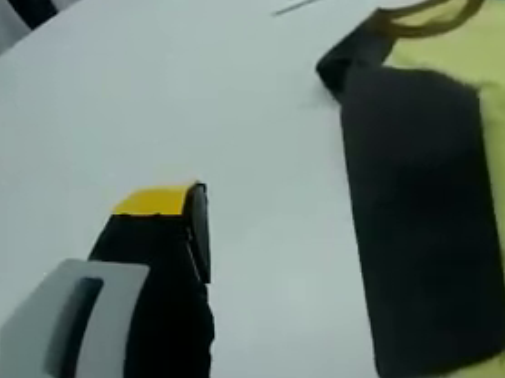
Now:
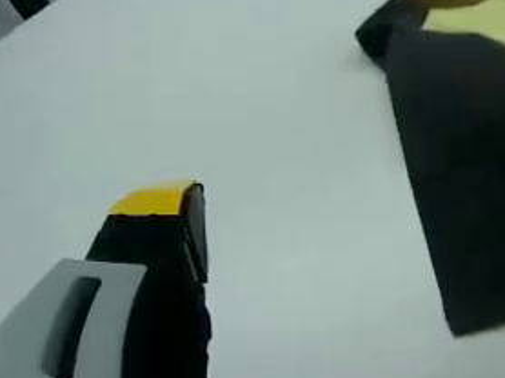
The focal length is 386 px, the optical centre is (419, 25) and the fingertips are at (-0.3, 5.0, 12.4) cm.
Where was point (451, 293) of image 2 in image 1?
[382, 339]
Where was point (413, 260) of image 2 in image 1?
[349, 303]
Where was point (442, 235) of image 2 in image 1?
[380, 280]
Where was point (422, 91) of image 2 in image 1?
[373, 133]
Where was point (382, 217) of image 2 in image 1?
[325, 258]
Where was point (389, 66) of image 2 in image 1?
[345, 104]
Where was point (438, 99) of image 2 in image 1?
[388, 142]
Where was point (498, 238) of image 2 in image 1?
[432, 294]
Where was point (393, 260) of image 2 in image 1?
[330, 307]
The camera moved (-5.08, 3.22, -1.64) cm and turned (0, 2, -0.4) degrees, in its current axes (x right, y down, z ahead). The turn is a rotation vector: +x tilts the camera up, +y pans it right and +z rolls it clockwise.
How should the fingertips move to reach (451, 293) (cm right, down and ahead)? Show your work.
In image 1: (382, 339)
Lens distortion: too large to triangulate
Estimated depth: about 19.4 cm
Right of the camera: about 2.0 cm
Down from the camera: about 16.5 cm
Offset = (right, down, depth) - fingertips = (2.0, 16.5, 19.4) - (-0.3, 5.0, 12.4) = (2.3, 11.5, 7.0) cm
Would the fingertips close on that exact spot? no
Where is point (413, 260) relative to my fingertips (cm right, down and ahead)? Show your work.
In image 1: (349, 303)
Lens distortion: too large to triangulate
Estimated depth: about 22.2 cm
Right of the camera: about -0.4 cm
Down from the camera: about 15.7 cm
Offset = (right, down, depth) - fingertips = (-0.4, 15.7, 22.2) - (-0.3, 5.0, 12.4) = (-0.1, 10.7, 9.8) cm
Would the fingertips close on that exact spot? no
